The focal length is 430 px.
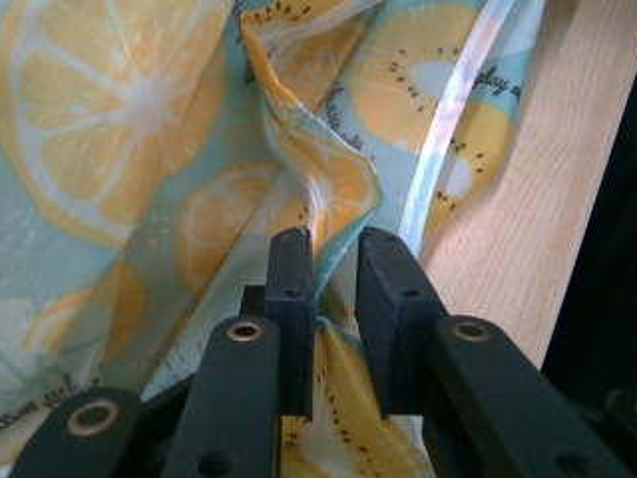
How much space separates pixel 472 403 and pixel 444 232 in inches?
3.77

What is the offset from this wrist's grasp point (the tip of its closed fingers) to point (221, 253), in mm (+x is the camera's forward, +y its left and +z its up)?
(5, 29, 3)

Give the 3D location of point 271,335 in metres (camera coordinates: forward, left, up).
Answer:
(0.068, 0.007, -0.015)

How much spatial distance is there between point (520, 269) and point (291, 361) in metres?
0.094

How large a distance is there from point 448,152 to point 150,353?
3.96 inches

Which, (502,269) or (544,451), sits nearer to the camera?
(544,451)

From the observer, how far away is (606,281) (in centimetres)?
20.8

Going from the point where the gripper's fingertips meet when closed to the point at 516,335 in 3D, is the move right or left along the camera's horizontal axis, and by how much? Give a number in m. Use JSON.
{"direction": "right", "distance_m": 0.058}

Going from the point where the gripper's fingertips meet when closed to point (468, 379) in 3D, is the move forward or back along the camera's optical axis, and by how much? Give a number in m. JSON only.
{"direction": "back", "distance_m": 0.056}

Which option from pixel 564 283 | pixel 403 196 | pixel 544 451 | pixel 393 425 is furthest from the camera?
pixel 564 283

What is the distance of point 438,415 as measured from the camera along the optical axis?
70mm

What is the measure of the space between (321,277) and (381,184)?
32mm

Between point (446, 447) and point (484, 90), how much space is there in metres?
0.110

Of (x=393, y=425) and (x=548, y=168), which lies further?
(x=548, y=168)

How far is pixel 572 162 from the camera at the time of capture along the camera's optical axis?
0.155 meters

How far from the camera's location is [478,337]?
0.068 metres

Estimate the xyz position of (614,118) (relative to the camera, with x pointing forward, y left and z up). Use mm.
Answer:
(162, -106, 43)

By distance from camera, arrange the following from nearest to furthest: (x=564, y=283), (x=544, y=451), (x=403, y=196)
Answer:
(x=544, y=451) < (x=403, y=196) < (x=564, y=283)

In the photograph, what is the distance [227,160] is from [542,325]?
10.5cm

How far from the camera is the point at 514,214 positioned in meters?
0.148

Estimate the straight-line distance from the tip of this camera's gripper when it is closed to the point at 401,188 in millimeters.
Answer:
29

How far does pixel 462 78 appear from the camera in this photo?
131mm

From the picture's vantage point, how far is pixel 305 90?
120 mm

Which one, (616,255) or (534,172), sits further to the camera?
(616,255)

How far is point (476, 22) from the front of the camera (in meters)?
0.138

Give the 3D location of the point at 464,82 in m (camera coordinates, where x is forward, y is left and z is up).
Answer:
(0.128, -0.042, 0.045)

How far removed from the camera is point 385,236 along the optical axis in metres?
0.100
